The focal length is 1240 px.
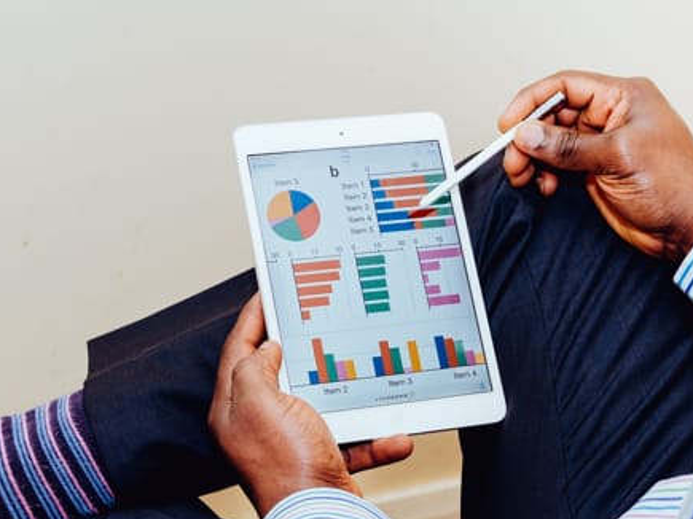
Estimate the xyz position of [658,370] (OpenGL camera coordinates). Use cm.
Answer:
(20, -7, -81)

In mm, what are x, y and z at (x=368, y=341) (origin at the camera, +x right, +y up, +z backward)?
(16, -57, -870)

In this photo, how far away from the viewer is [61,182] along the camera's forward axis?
3.52 feet

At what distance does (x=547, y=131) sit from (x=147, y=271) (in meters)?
0.45

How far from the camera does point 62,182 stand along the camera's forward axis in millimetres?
1075

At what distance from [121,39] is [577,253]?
43 centimetres

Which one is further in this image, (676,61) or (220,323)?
(676,61)

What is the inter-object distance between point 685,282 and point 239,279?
0.32m

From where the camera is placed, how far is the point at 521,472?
82cm

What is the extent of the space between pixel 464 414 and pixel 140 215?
15.6 inches

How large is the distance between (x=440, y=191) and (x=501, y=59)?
1.12 ft

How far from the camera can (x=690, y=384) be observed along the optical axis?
2.65 feet

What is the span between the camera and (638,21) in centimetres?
125

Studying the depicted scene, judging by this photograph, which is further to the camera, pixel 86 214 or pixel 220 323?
pixel 86 214

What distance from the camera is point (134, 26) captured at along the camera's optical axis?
104 cm

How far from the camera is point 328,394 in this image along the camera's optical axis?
2.81 ft

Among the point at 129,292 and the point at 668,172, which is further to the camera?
the point at 129,292

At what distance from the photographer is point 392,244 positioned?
34.9 inches

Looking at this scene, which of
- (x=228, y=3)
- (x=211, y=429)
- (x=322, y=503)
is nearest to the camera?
(x=322, y=503)

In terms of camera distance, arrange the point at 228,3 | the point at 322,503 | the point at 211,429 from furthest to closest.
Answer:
the point at 228,3 → the point at 211,429 → the point at 322,503

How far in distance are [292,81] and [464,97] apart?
7.1 inches

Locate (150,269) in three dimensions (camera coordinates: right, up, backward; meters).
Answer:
(-0.18, -0.01, -1.15)

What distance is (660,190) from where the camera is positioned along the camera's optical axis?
0.86m
